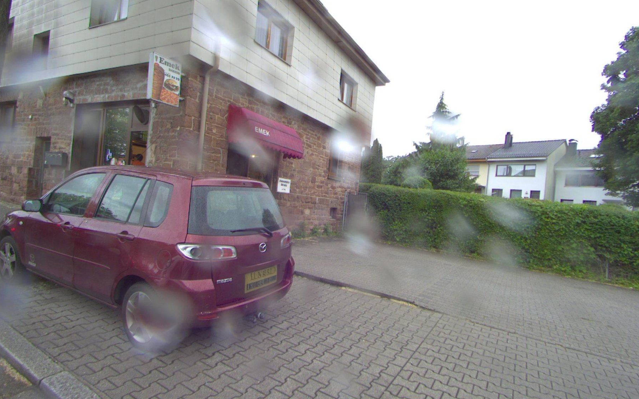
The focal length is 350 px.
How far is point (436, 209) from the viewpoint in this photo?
12.2 metres

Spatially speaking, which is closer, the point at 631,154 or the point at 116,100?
the point at 116,100

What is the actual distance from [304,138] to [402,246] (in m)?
5.03

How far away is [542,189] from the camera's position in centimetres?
3602

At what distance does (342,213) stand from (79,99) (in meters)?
9.17

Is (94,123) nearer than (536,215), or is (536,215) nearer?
(94,123)

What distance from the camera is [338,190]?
1392cm

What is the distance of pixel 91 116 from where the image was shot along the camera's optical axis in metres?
9.92

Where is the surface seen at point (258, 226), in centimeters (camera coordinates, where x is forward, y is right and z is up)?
(343, -59, -26)

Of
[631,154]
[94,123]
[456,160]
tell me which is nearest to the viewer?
[94,123]

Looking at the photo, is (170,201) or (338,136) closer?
(170,201)

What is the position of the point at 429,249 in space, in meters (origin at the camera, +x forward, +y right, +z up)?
(12.10, 3.85, -1.69)

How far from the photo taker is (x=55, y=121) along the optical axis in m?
10.3

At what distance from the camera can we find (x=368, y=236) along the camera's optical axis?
1343cm

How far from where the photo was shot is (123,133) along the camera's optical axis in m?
8.85

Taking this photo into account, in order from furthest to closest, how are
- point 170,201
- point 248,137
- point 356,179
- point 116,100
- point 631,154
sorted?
1. point 631,154
2. point 356,179
3. point 116,100
4. point 248,137
5. point 170,201

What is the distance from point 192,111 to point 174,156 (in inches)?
39.7

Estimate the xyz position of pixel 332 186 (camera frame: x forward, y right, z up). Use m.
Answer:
(13.43, 0.51, 0.48)

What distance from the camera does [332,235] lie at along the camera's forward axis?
13.2 metres

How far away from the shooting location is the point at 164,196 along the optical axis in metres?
3.19

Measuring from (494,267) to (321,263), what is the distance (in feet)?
19.3

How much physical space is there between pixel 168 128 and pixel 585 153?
47.2 meters

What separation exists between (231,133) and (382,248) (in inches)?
232
